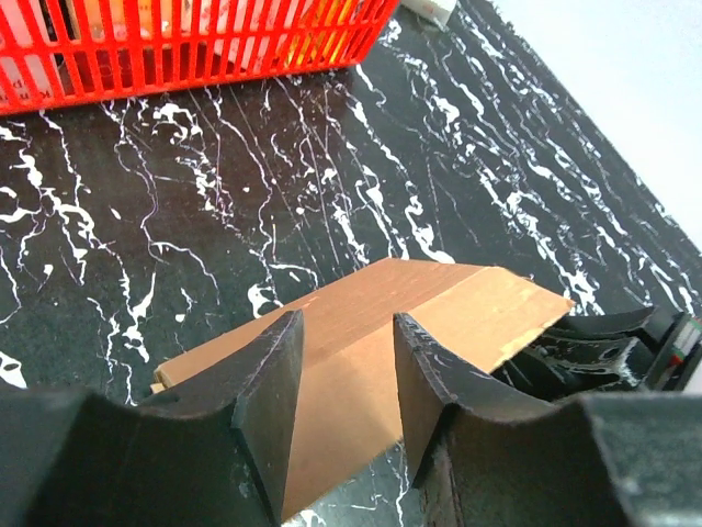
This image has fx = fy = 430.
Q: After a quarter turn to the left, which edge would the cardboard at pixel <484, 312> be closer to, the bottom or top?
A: top
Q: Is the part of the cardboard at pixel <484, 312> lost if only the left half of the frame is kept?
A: yes
